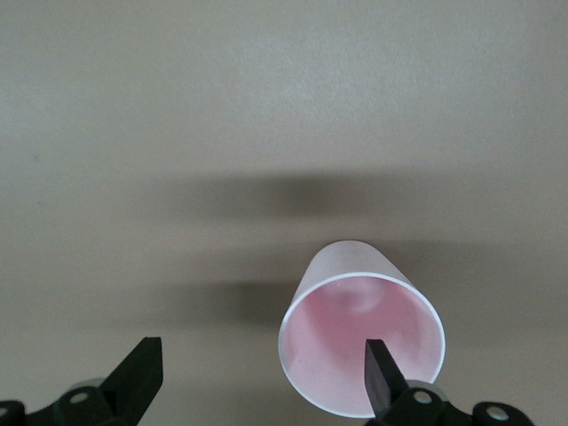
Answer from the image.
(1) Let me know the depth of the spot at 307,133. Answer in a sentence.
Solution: Along the camera's viewing axis, the spot at 307,133 is 0.215 m out.
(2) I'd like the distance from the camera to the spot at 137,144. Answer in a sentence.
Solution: The spot at 137,144 has a depth from the camera of 0.227 m.
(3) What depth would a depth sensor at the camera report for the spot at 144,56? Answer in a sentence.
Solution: The camera sees the spot at 144,56 at a depth of 0.213 m.
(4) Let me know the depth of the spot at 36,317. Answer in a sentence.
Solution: From the viewpoint of this photo, the spot at 36,317 is 0.267 m away.
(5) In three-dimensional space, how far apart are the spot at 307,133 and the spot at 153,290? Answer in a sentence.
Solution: Measured in 3D, the distance from the spot at 307,133 to the spot at 153,290 is 0.158 m.
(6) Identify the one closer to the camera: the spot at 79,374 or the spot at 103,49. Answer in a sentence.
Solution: Weighing the spot at 79,374 against the spot at 103,49 for camera distance, the nearer is the spot at 103,49.
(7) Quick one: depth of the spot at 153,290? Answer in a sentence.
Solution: The spot at 153,290 sits 0.252 m from the camera.
